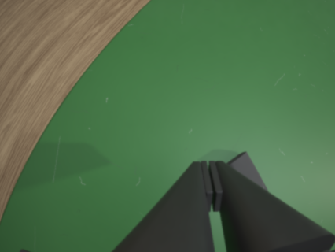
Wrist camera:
* **point (235,150) distance from lens:** 10.9 cm
* **farther from viewpoint point (37,203) vs point (239,75):** Point (239,75)
* **depth of point (45,81):** 97.9 cm
* **point (281,154) depth:** 11.4 cm
* **nearest pick (point (300,160), point (61,214)):** Point (61,214)
* **Distance (point (45,81), point (37,203)):** 112.2 cm
